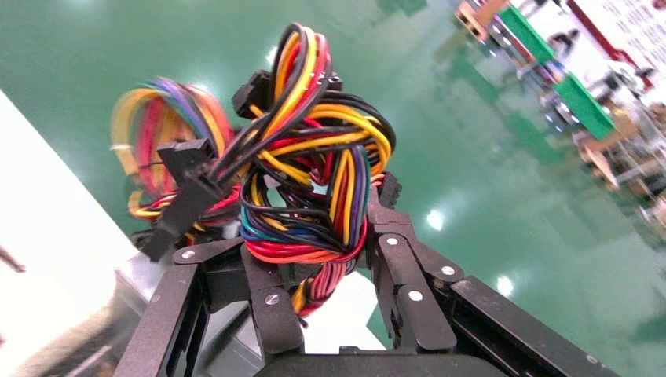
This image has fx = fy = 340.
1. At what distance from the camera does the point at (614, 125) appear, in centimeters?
Around 402.2 centimeters.
